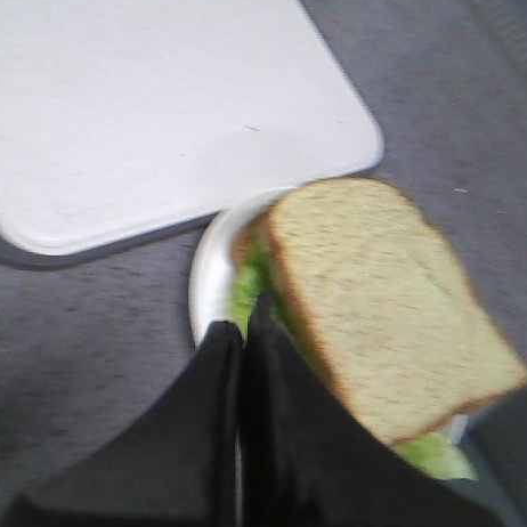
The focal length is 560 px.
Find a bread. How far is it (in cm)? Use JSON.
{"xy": [376, 291], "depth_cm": 30.2}
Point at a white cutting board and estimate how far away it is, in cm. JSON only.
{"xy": [110, 112], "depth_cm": 34.9}
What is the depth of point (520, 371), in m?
0.310
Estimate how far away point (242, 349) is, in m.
0.123
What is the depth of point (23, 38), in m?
0.345
